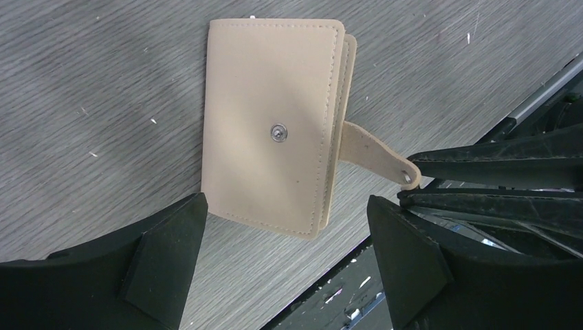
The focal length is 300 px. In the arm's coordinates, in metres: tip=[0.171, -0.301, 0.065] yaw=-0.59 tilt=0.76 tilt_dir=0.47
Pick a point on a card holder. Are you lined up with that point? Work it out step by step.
Card holder: at (280, 137)
Where the gripper would land if lowered vertically: (282, 200)
Gap right in the image ≈ 0.000 m
Gap up in the image ≈ 0.032 m
Image right, in the arm's axes = (cos(yaw), sin(yaw)) = (cos(-0.59), sin(-0.59)) = (0.831, -0.556)
Image up, in the arm's axes = (-sin(yaw), cos(yaw)) = (0.556, 0.831)
Move = gap right * image right + gap up * image up = 0.000 * (0.831, -0.556) + 0.032 * (0.556, 0.831) = (0.018, 0.027) m
Target = tip + move = (0.171, -0.301) + (0.018, 0.027) = (0.189, -0.274) m
Length of the move = sqrt(0.018^2 + 0.027^2) = 0.032 m
Lined up (within 0.02 m)? 0.032 >= 0.02, so no
